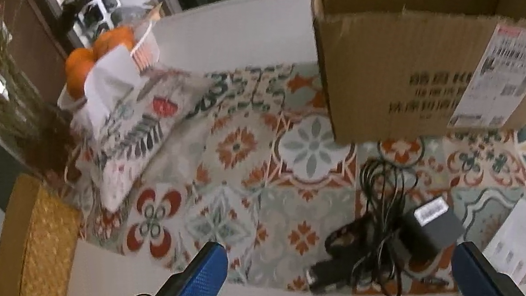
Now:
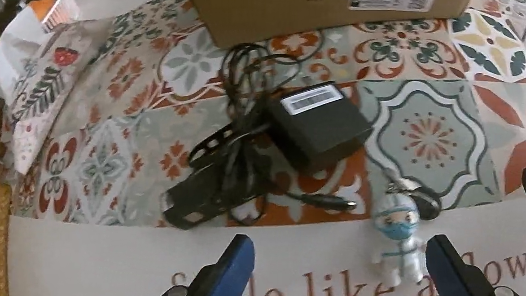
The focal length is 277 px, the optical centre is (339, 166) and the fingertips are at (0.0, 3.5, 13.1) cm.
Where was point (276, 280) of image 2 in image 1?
out of view
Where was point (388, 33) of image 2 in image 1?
[472, 145]
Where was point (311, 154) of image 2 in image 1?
[433, 253]
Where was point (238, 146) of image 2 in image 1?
[382, 245]
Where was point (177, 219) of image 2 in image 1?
[317, 289]
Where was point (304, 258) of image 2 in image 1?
out of view
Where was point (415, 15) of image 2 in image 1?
[492, 129]
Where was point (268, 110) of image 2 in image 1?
[402, 218]
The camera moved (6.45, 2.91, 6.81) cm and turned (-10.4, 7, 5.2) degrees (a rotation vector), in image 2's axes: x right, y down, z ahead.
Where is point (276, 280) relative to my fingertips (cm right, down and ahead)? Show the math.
Same point in image 1: out of view, so can't triangulate
Estimated depth ≈ 15.5 cm
Right of the camera ≈ -3.8 cm
Down from the camera ≈ 6.9 cm
From the fingertips = (right, down, depth) − fingertips = (-3.8, 6.9, 15.5) − (0.0, 3.5, 13.1) = (-3.8, 3.4, 2.4) cm
Would the fingertips close on that exact spot? no
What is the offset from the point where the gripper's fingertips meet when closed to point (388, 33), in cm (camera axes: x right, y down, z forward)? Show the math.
Same point in image 1: (472, 145)
Lens distortion: too large to triangulate
Estimated depth ≈ 21.8 cm
Right of the camera ≈ 4.3 cm
Down from the camera ≈ -11.5 cm
From the fingertips = (right, down, depth) − fingertips = (4.3, -11.5, 21.8) − (0.0, 3.5, 13.1) = (4.3, -15.0, 8.7) cm
Would the fingertips close on that exact spot? no
